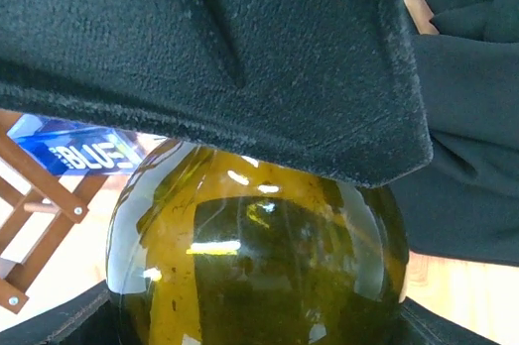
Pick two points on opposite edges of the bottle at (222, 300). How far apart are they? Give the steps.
Physical span: about 6.6 cm
Edges: (112, 300), (401, 300)
Span in the image = 401 - 112 = 289 px
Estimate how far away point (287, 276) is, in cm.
8.3
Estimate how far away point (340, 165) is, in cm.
6.9
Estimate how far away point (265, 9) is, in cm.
5.2
